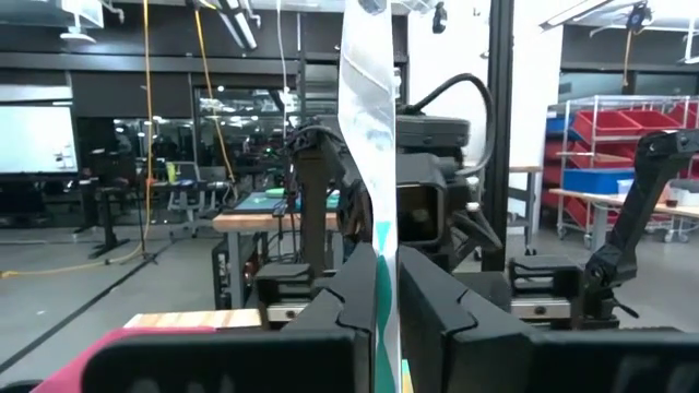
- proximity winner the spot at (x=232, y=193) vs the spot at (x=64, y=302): spot at (x=64, y=302)
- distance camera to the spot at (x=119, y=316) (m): 2.43
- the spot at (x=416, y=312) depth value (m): 0.08
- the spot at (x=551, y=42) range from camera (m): 4.20
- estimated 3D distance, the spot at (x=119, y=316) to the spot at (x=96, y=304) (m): 0.34
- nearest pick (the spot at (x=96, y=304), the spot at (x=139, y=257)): spot at (x=96, y=304)
